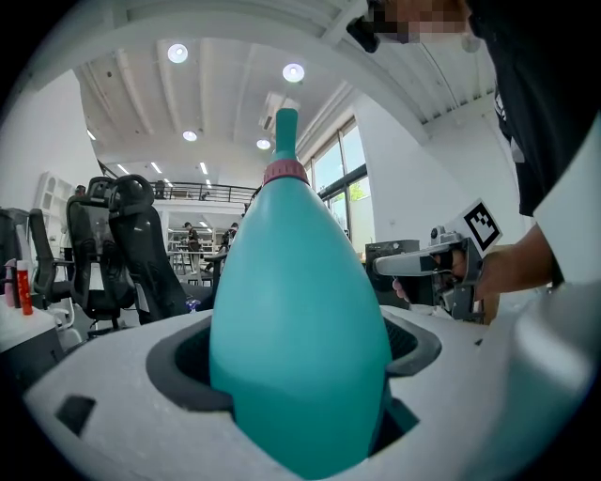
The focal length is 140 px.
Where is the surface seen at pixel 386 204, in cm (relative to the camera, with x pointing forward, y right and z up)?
(236.9, 159.1, 65.8)

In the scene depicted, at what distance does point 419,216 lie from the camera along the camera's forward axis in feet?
6.051

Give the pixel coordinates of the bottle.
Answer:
(299,348)

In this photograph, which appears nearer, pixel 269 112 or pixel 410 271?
pixel 410 271

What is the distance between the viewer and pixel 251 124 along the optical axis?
14.593 ft

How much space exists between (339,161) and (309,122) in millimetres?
1890

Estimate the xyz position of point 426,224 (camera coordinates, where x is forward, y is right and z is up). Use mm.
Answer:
(1743, 1924, 237)

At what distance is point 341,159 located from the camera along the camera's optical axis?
380.9 cm

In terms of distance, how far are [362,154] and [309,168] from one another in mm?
2683

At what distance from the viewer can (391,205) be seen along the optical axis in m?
2.282

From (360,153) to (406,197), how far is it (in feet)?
6.648

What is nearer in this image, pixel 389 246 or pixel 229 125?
pixel 389 246

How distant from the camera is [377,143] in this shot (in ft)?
7.810

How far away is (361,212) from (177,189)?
277.67 inches

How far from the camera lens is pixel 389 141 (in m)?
2.132

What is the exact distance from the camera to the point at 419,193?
1.816 m

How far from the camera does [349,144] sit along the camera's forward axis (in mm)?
3560

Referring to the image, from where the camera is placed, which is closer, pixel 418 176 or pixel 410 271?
pixel 410 271
